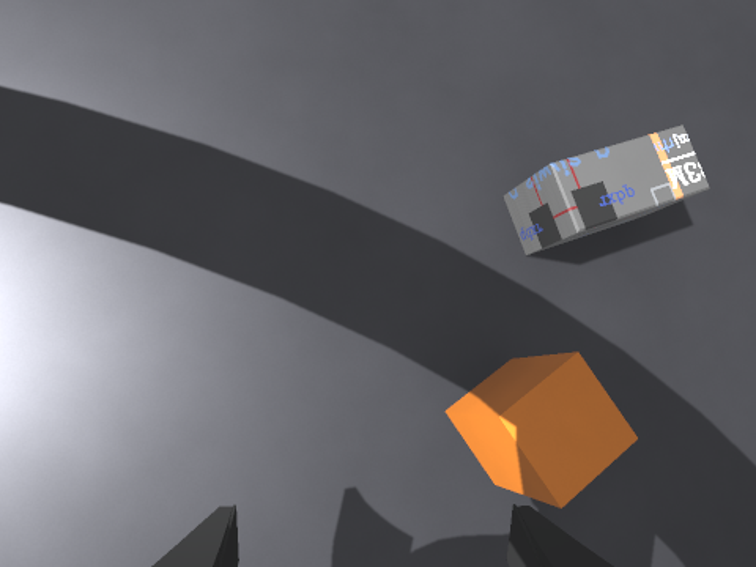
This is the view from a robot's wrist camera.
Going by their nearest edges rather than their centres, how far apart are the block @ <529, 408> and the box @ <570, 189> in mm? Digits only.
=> 44
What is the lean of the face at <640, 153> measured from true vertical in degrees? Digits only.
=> 90
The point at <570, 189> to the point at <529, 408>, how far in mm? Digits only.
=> 82
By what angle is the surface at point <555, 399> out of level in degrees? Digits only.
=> 0
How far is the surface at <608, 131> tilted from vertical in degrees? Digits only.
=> 90
